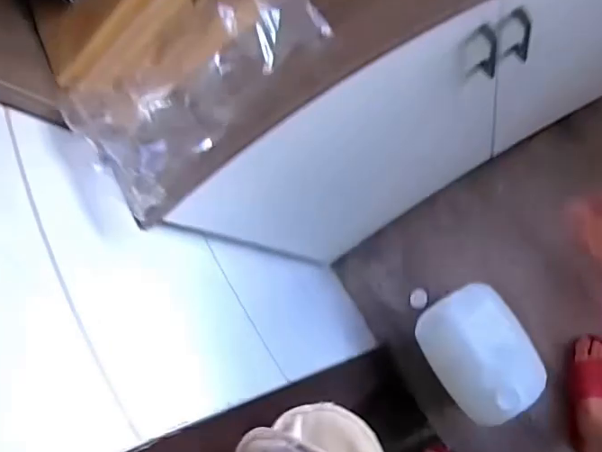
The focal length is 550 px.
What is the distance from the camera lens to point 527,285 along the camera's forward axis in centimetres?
106.8

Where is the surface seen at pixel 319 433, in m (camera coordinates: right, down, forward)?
(0.011, 0.158, 0.409)

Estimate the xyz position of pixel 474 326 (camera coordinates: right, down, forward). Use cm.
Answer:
(26.3, 15.2, 79.7)

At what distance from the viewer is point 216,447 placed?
397 millimetres

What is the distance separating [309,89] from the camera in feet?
1.614

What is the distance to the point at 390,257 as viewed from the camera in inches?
46.00

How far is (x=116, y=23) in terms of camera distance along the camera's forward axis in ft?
1.505

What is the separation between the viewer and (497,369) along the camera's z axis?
0.768 meters

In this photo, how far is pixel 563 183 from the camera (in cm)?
107.9

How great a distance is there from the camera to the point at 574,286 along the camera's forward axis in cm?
102.0

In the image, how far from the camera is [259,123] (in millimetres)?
492
